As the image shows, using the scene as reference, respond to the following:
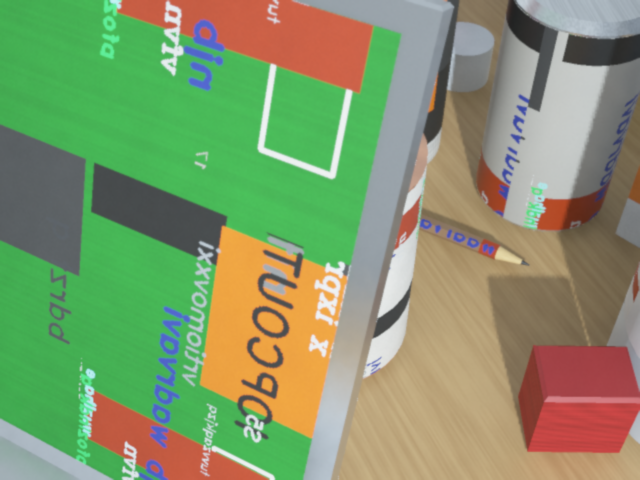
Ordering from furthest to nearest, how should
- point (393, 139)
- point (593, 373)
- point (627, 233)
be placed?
point (627, 233), point (593, 373), point (393, 139)

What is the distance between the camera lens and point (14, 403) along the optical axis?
13.71 inches

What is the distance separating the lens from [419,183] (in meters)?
0.330

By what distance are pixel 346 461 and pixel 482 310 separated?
10.2cm

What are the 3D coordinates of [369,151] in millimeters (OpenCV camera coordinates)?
(13, -23, 240)

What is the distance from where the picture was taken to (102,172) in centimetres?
28.5

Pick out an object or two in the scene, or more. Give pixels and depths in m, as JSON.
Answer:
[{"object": "cap", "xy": [470, 57], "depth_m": 0.519}]

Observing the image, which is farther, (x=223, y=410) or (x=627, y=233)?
(x=627, y=233)

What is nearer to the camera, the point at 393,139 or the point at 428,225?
the point at 393,139

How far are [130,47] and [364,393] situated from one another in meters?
0.191

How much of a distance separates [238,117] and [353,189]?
0.039 m

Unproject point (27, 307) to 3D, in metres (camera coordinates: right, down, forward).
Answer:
(-0.104, 0.024, 0.325)

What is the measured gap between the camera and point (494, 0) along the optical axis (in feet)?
1.992

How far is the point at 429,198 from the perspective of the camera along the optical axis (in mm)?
475

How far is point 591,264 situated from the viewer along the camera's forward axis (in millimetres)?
444

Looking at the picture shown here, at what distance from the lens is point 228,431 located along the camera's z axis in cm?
30.2

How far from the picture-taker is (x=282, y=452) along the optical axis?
0.966ft

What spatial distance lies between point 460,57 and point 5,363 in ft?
1.003
